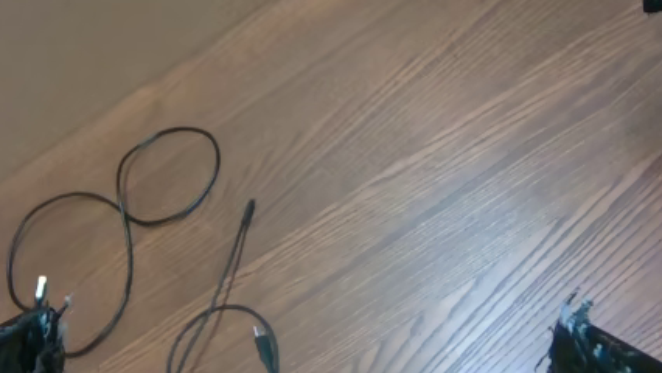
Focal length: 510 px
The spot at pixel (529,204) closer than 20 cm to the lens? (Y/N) N
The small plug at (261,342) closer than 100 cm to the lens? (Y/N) Y
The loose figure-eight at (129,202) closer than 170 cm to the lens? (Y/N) Y
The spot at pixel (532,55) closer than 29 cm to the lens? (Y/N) N
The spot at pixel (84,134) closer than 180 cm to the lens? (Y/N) Y
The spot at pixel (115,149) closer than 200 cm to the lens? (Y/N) Y
